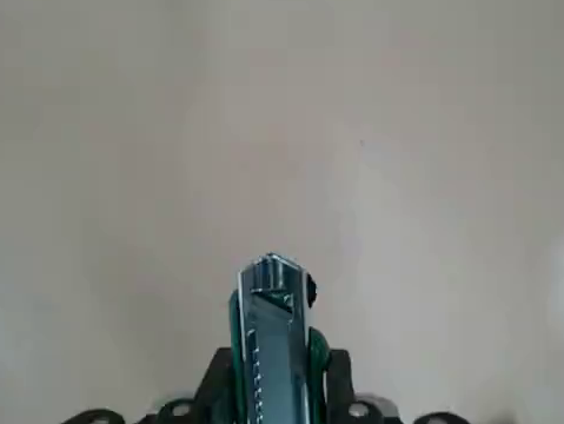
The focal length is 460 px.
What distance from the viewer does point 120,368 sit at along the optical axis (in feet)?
1.826

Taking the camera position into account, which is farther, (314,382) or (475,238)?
(475,238)

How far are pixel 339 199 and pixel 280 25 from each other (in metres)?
0.174

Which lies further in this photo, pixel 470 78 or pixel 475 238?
pixel 475 238

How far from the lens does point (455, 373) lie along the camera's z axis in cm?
56.3

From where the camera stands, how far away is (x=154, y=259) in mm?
495

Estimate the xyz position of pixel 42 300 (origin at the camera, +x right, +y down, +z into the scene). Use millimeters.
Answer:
(-264, 99, 517)

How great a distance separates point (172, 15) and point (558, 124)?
1.231 ft

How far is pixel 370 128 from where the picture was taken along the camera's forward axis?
1.433 ft

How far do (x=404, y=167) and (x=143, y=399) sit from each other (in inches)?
16.87

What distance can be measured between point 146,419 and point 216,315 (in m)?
0.419

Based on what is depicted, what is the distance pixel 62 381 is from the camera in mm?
565

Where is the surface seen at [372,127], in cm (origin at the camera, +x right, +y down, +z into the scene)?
(8.7, -8.1, 43.7)

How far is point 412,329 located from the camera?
1.749ft

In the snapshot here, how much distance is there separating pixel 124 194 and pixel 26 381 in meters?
0.289

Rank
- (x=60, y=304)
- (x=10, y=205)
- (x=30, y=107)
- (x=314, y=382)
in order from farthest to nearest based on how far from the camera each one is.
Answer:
(x=60, y=304)
(x=10, y=205)
(x=30, y=107)
(x=314, y=382)

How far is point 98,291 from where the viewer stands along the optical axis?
51.2 centimetres

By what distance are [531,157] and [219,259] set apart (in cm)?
33.9

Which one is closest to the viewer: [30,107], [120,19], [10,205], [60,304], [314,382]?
[314,382]

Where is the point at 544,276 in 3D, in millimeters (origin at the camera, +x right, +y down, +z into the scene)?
(301, 74, 503)

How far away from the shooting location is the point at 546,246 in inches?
19.18

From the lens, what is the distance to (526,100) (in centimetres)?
42.5

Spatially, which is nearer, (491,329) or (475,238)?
(475,238)
